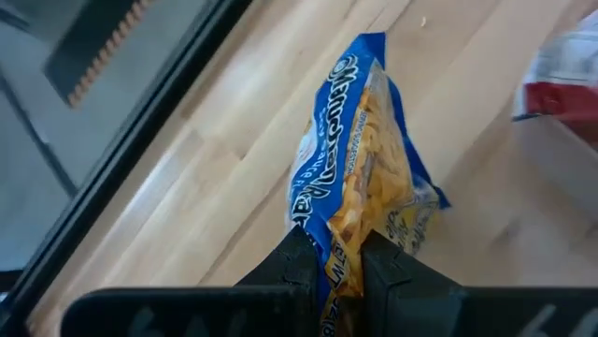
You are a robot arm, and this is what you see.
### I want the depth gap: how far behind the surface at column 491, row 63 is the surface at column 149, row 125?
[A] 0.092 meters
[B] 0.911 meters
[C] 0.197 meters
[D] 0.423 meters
[A]

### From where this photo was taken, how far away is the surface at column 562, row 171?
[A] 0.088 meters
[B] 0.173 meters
[B]

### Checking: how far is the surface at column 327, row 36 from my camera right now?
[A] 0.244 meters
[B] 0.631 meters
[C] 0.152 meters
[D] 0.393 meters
[A]

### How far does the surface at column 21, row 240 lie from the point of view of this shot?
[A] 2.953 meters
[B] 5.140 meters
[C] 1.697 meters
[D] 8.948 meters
[C]

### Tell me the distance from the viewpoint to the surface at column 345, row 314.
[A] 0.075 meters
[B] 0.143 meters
[A]

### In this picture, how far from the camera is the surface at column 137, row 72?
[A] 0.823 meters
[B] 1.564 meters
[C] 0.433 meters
[B]

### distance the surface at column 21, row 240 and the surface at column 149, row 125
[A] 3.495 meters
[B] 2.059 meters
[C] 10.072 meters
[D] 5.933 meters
[B]

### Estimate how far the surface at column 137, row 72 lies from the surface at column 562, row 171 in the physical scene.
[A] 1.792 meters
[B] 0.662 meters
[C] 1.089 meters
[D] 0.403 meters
[A]

